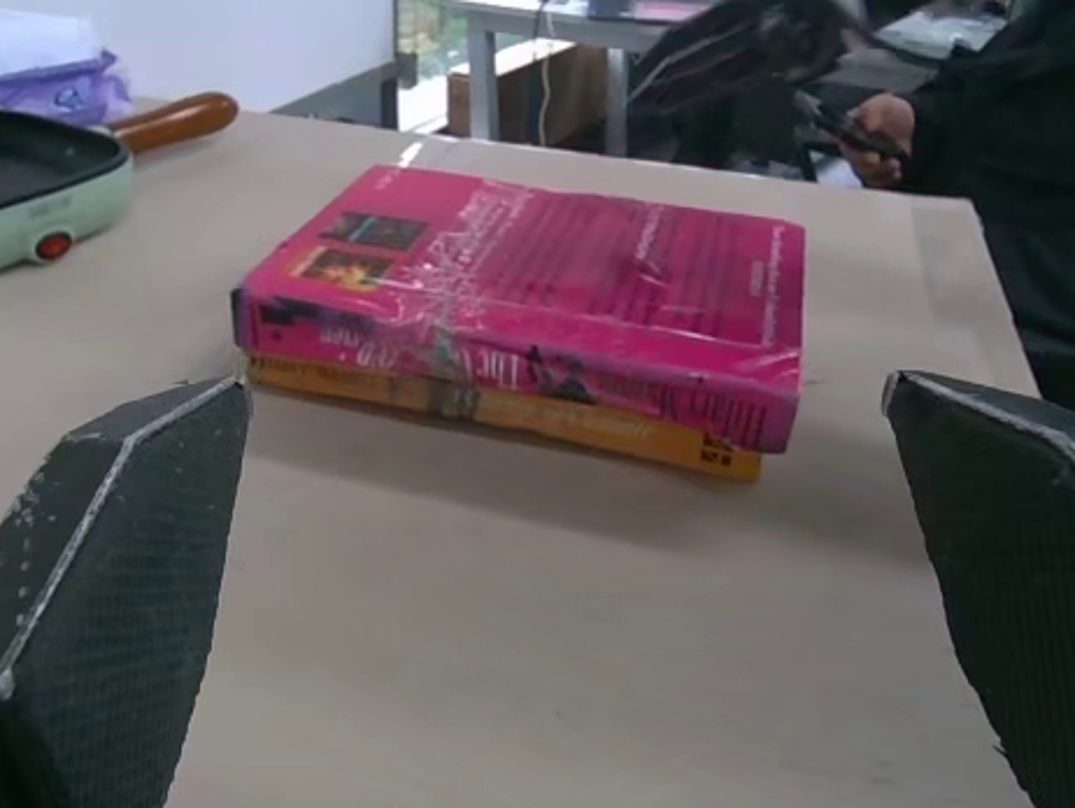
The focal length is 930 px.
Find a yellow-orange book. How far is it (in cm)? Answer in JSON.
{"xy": [510, 422], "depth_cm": 38.8}
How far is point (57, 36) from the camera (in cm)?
74.2
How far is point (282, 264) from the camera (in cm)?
41.6
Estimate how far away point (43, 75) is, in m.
0.718
